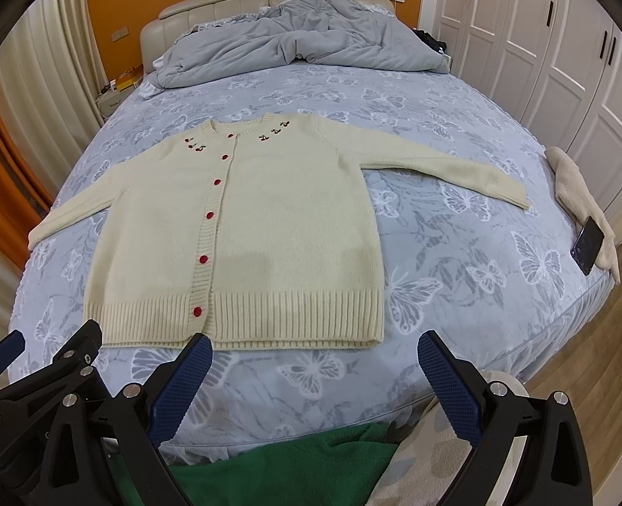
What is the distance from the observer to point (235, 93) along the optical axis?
0.73m

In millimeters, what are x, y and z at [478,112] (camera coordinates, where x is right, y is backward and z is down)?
(621, -706, -535)

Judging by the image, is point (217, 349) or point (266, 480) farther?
point (217, 349)

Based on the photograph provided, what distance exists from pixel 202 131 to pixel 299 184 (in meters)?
0.36

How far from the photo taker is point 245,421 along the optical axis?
0.24 metres

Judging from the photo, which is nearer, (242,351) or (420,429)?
(420,429)

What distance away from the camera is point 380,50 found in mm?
914

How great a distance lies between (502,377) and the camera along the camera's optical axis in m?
0.20

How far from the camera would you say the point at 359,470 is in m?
0.19

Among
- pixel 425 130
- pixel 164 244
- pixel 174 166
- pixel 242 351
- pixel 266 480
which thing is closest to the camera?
pixel 266 480

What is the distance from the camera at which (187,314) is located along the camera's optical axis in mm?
298

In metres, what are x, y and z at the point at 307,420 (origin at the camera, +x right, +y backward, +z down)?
(-0.004, -0.246, 0.187)

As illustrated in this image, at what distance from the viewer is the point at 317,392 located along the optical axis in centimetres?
26.0

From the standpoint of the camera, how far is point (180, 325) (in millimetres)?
290

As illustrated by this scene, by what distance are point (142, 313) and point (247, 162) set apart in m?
0.34

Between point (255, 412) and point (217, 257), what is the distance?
8.23 inches

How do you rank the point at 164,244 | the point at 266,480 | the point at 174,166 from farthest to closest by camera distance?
the point at 174,166, the point at 164,244, the point at 266,480

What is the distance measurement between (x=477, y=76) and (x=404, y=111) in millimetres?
1631

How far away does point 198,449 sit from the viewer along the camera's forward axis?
0.742 ft

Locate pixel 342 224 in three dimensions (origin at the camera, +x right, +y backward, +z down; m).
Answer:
(0.046, -0.371, -0.041)

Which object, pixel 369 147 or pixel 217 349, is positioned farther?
pixel 369 147

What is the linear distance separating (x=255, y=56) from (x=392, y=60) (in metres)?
0.60

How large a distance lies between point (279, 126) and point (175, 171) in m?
0.26
